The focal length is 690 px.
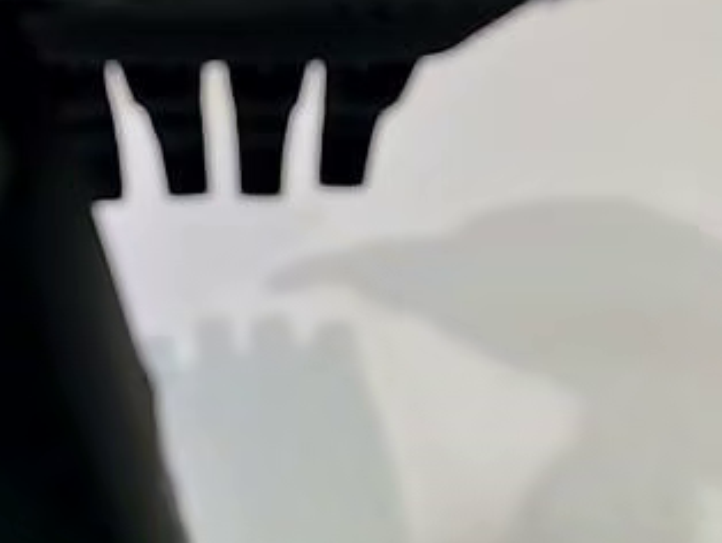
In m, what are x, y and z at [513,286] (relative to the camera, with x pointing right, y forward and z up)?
(0.046, 0.226, -0.004)

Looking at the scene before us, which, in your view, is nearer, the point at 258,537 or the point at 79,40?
the point at 79,40

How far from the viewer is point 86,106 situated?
0.310 ft

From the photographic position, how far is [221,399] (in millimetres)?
233

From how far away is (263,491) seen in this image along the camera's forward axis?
21.9 centimetres

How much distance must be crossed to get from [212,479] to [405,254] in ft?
0.317

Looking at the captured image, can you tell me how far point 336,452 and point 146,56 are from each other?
6.79 inches

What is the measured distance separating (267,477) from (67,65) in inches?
6.86

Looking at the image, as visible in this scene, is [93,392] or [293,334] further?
[293,334]

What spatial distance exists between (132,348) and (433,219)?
0.172 m

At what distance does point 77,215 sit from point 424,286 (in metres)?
0.172

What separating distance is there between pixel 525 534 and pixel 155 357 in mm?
130

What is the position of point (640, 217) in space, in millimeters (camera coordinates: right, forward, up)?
(83, 226, 17)

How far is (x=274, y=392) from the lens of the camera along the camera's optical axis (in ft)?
0.753

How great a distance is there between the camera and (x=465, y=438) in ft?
0.702

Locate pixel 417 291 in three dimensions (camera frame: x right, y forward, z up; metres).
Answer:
(0.017, 0.232, -0.006)

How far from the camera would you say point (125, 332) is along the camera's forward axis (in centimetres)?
7.6

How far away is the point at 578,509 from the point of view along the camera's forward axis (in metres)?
0.205

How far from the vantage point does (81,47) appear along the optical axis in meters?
0.061

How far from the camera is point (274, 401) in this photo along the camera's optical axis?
229mm

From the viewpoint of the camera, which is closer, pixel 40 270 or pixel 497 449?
pixel 40 270
